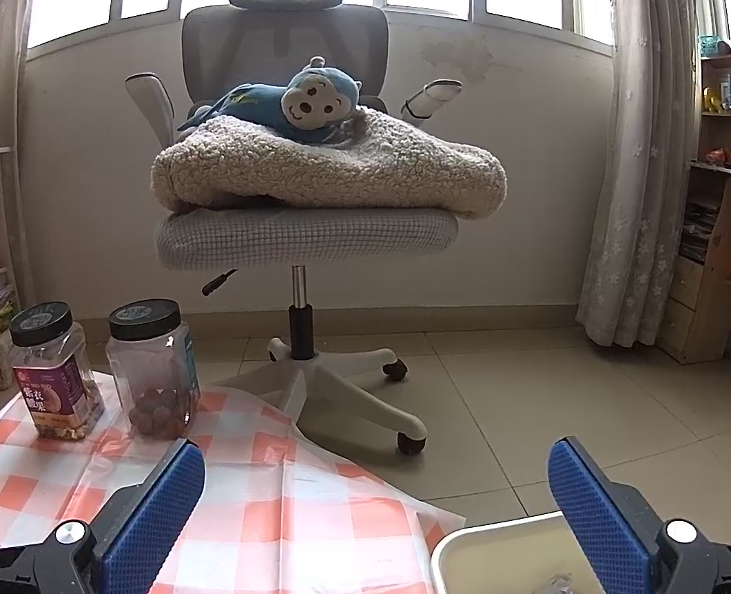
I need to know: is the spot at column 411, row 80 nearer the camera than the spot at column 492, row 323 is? Yes.
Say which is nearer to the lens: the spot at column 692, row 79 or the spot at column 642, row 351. The spot at column 692, row 79.
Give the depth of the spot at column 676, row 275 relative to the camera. Around 4.0 feet.
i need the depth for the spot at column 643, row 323 Around 4.1 feet.
